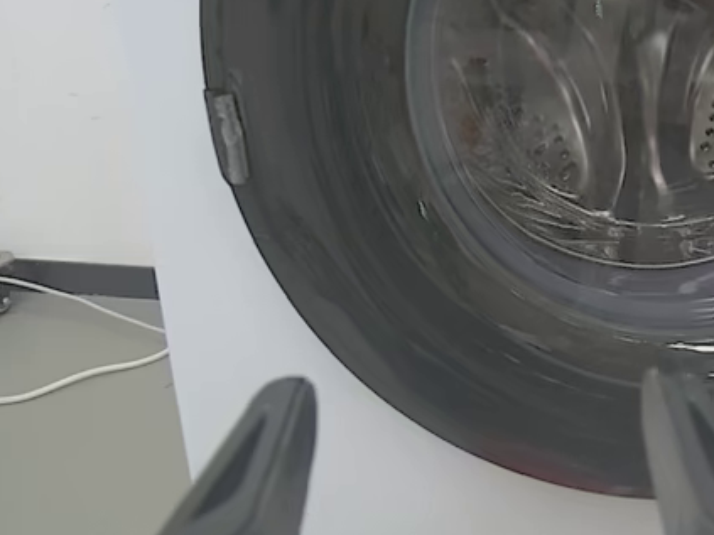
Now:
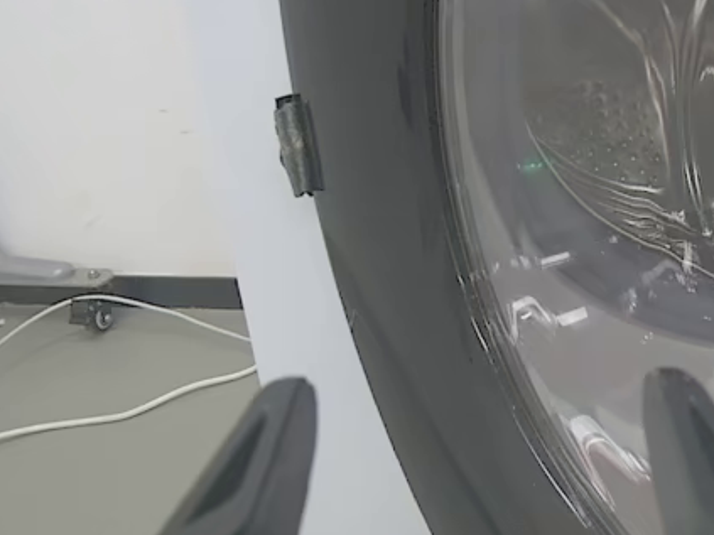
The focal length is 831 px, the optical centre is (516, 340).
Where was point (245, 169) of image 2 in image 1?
[166, 158]
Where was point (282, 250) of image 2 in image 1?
[203, 238]
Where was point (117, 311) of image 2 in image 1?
[16, 294]
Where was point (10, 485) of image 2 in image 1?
out of view
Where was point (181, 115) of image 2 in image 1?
[94, 101]
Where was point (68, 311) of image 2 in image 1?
out of view
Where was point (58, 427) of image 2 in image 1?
out of view
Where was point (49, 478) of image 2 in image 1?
out of view
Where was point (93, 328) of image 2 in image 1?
out of view
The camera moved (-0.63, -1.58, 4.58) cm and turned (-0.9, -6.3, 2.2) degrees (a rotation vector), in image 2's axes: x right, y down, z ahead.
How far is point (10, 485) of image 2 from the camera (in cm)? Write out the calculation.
In image 1: out of view, so can't triangulate
Depth: about 88.9 cm
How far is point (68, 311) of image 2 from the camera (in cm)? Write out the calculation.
In image 1: out of view, so can't triangulate
Depth: about 118.2 cm
